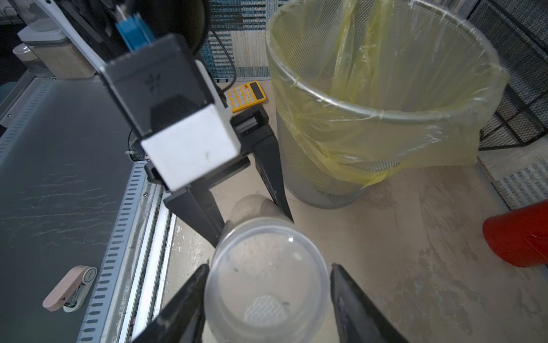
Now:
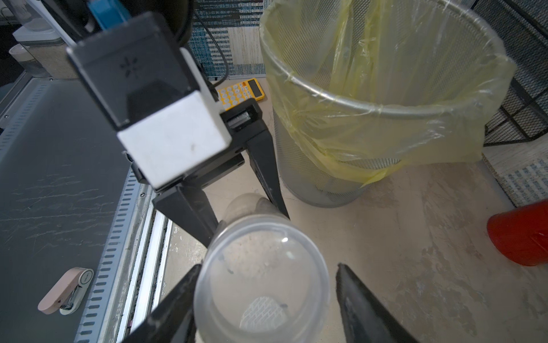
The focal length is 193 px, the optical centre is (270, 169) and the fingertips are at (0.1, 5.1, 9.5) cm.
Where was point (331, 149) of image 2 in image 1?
[333, 152]
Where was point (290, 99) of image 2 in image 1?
[295, 103]
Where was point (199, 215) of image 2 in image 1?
[206, 215]
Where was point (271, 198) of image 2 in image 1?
[276, 200]
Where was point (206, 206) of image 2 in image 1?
[212, 206]
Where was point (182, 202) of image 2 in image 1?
[191, 202]
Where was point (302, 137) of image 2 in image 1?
[305, 140]
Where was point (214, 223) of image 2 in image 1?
[220, 223]
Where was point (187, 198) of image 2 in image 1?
[196, 198]
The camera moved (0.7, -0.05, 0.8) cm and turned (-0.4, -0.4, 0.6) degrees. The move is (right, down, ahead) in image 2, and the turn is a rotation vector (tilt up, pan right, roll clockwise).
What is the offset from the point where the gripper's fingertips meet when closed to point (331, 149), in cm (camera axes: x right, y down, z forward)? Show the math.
In image 1: (333, 152)
Lens distortion: small
With the camera's turn undone = (333, 152) rotated by (0.4, 0.4, -0.6) degrees = (334, 150)
Parallax in x = 334 − 331 = 3 px, too small to triangulate
Depth ≈ 21.6 cm
Right of the camera = (x − centre x) × depth / focal length = (331 − 270) × 21.6 / 193 = 6.8 cm
Down from the camera = (y − centre y) × depth / focal length = (149 − 169) × 21.6 / 193 = -2.2 cm
From the fingertips = (right, down, depth) − fingertips = (6.8, -2.2, 21.6) − (0.1, 5.1, 9.5) = (6.7, -7.3, 12.1) cm
Is that point where the fingertips would close? no
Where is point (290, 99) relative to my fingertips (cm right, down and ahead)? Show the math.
In image 1: (295, 103)
Lens distortion: small
With the camera's turn undone = (295, 103) rotated by (0.4, 0.4, -0.6) degrees = (296, 101)
Parallax in x = 296 − 290 = 6 px, too small to triangulate
Depth ≈ 19.7 cm
Right of the camera ≈ 2.0 cm
Down from the camera ≈ -6.7 cm
From the fingertips = (right, down, depth) − fingertips = (2.0, -6.7, 19.7) − (0.1, 5.1, 9.5) = (1.9, -11.8, 10.2) cm
Is that point where the fingertips would close? no
